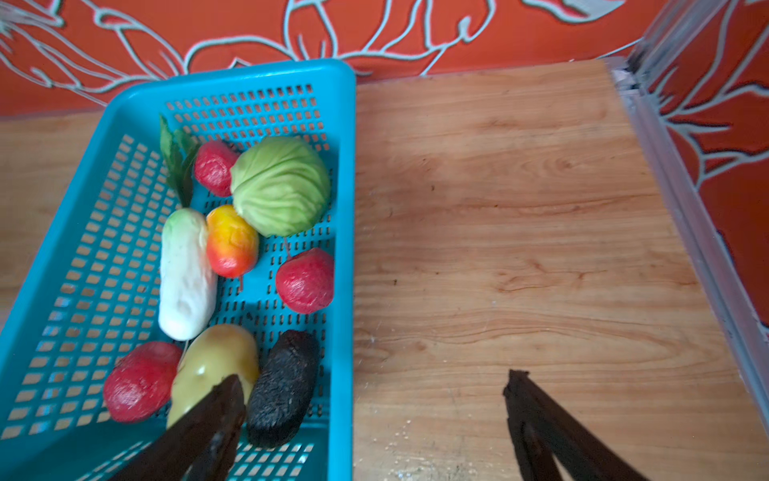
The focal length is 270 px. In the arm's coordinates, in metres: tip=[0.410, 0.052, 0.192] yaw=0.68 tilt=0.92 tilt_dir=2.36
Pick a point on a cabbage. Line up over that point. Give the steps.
Cabbage: pixel (281, 184)
Spot straight below the gripper: (399, 375)
Error right in the image ≈ -0.096 m
Error up in the image ≈ 0.148 m
Image right, in the arm's axes = (cos(yaw), sin(yaw)) = (cos(0.68), sin(0.68)) = (0.778, 0.629)
Image up, in the arm's axes = (-sin(yaw), cos(yaw)) = (-0.629, 0.778)
Move = error right × image right + error up × image up = -0.096 × (0.778, 0.629) + 0.148 × (-0.629, 0.778) = (-0.168, 0.055) m
New position = tip + move = (0.410, 0.052) + (-0.168, 0.055) = (0.242, 0.107) m
Distance to move = √((-0.168)² + 0.055²) = 0.177 m
Lined up before moving (within 0.02 m)? 0.177 ≥ 0.02, so no
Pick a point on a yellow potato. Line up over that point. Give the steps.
Yellow potato: pixel (222, 353)
Spot straight below the gripper: (399, 375)
Error right in the image ≈ -0.145 m
Error up in the image ≈ 0.017 m
Image right, in the arm's axes = (cos(yaw), sin(yaw)) = (cos(0.68), sin(0.68)) = (0.778, 0.629)
Image up, in the arm's axes = (-sin(yaw), cos(yaw)) = (-0.629, 0.778)
Move = error right × image right + error up × image up = -0.145 × (0.778, 0.629) + 0.017 × (-0.629, 0.778) = (-0.124, -0.078) m
New position = tip + move = (0.410, 0.052) + (-0.124, -0.078) = (0.286, -0.026) m
Distance to move = √((-0.124)² + (-0.078)²) = 0.146 m
Lined up before moving (within 0.02 m)? 0.146 ≥ 0.02, so no
